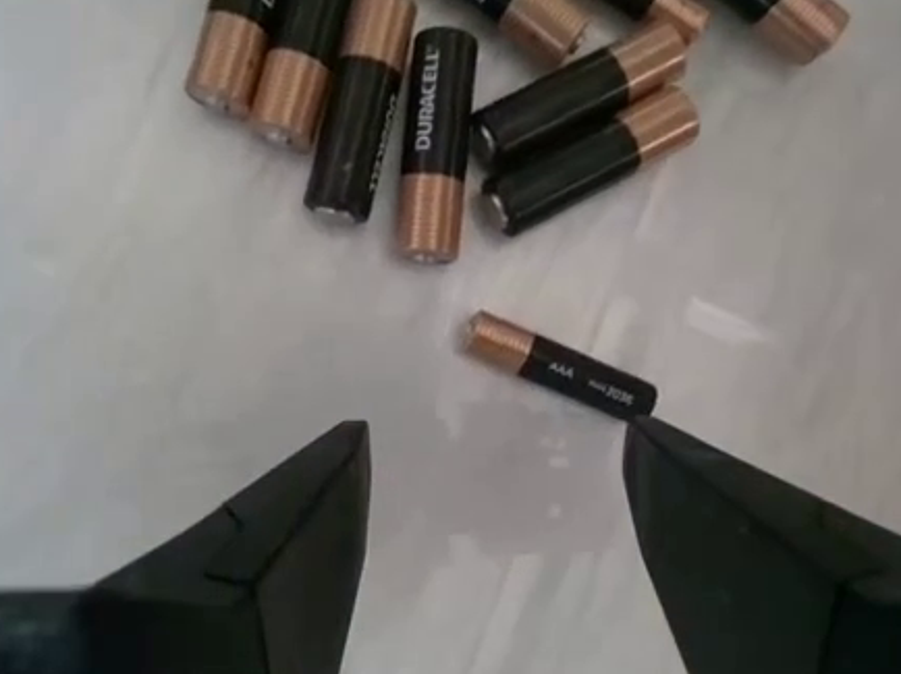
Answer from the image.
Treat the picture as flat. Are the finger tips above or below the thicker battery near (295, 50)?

below

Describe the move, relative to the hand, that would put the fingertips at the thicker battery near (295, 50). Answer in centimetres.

left: 3.8 centimeters, up: 6.3 centimeters and forward: 5.2 centimeters

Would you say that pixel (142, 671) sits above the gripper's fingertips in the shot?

no

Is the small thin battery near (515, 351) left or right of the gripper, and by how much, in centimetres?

right: 0.7 centimeters

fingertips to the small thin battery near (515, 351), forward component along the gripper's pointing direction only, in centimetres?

~3.7 centimeters

